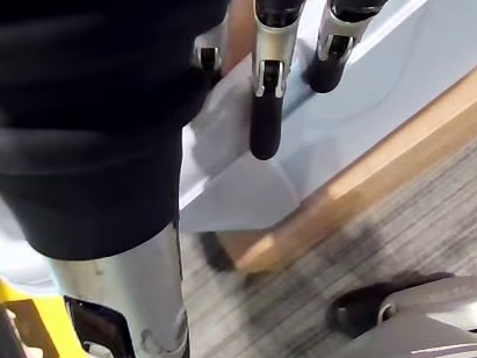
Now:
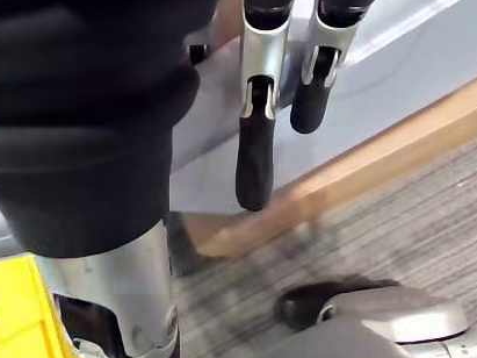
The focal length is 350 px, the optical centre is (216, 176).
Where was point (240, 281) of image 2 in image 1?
[287, 294]
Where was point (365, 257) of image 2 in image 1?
[411, 252]
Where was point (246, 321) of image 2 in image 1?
[300, 334]
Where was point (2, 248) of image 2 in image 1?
hidden
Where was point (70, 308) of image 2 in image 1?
on the gripper
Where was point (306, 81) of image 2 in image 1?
moved
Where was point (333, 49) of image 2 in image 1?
moved
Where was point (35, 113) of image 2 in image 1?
on the gripper
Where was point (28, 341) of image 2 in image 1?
out of view
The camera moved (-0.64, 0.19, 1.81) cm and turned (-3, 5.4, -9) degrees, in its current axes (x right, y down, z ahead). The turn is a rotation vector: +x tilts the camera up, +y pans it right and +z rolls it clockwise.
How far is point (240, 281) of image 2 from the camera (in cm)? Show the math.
Same point in image 1: (287, 294)
Lens distortion: small
Corrected for the turn = (287, 294) rotated by (3, -5.4, 9) degrees = (235, 279)
Parallax in x = 235 - 240 = -5 px, too small to triangulate
Estimated depth: about 61.8 cm
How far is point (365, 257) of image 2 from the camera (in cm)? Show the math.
Same point in image 1: (411, 252)
Lens distortion: small
Corrected for the turn = (411, 252) rotated by (3, -5.4, 9) degrees = (356, 255)
Parallax in x = 356 - 365 = -9 px, too small to triangulate
Estimated depth: about 57.2 cm
